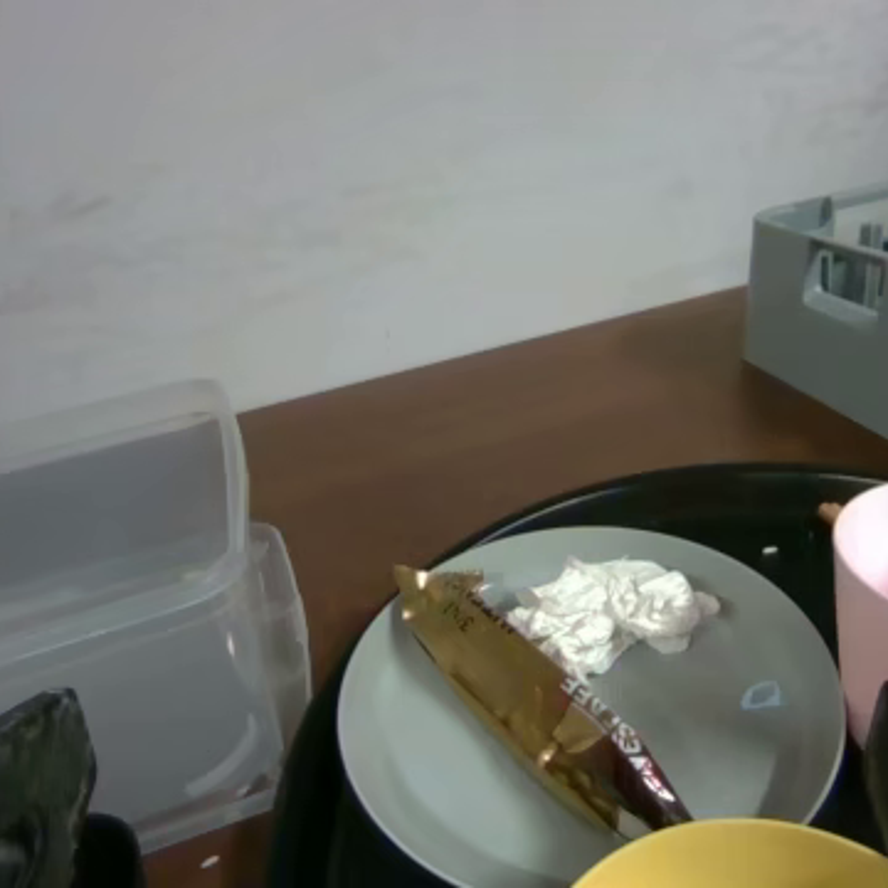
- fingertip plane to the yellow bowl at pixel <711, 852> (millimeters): 76
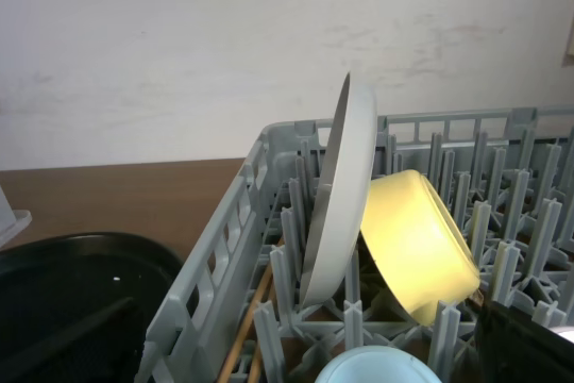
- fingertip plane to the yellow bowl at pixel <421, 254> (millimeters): 114
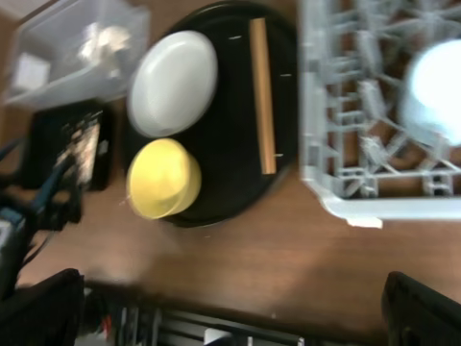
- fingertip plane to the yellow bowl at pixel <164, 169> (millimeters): 396
